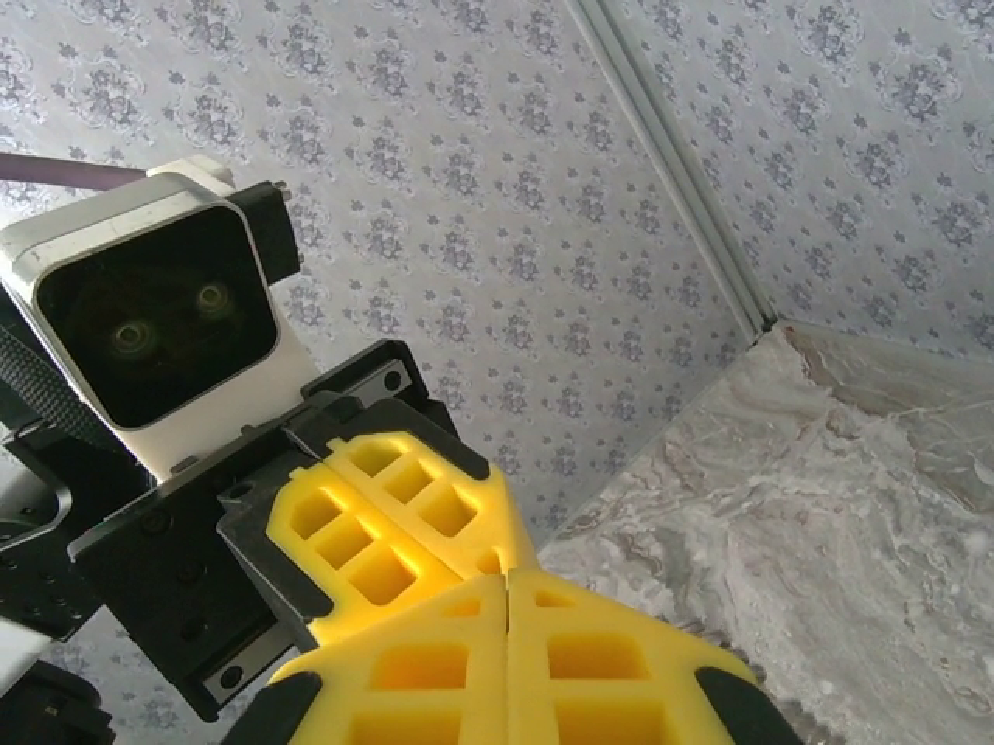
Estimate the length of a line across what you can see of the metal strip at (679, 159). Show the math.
Physical size ≈ 4.6 cm
Edge pixels: (658, 171), (692, 153)
Size in pixels = √((692 − 658)² + (171 − 153)²) = 38 px
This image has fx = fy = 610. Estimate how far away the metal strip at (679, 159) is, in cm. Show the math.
Distance = focal length × physical size / size in pixels = 610 × 4.6 / 38 = 73.8 cm
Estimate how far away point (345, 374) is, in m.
0.182
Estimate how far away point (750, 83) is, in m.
0.611
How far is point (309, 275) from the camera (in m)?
0.666
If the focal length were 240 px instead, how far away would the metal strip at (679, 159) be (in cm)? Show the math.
Distance = focal length × physical size / size in pixels = 240 × 4.6 / 38 = 29.1 cm
